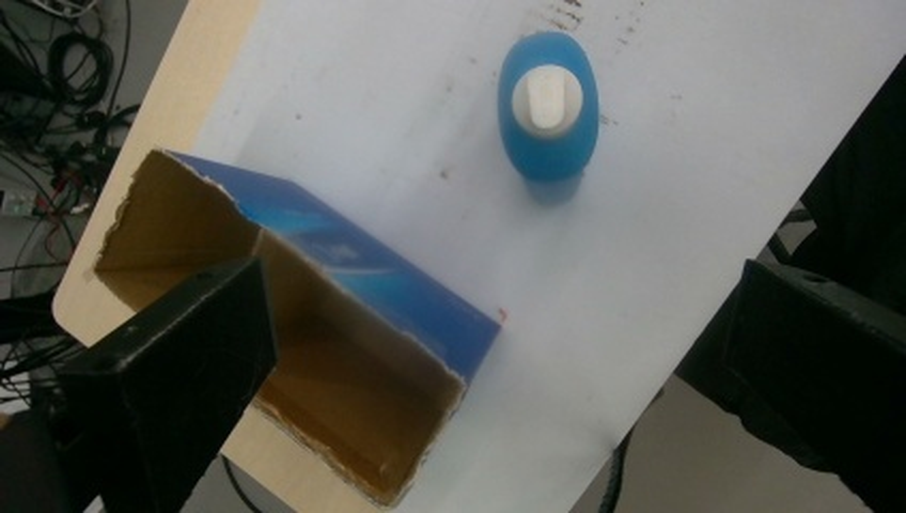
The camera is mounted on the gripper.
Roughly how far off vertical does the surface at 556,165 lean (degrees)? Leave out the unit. 29
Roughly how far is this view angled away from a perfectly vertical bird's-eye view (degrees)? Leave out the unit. 12
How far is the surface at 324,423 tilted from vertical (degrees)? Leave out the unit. 8
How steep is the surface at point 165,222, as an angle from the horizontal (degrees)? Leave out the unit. 89
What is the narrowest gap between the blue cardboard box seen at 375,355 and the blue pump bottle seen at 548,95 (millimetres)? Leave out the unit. 104
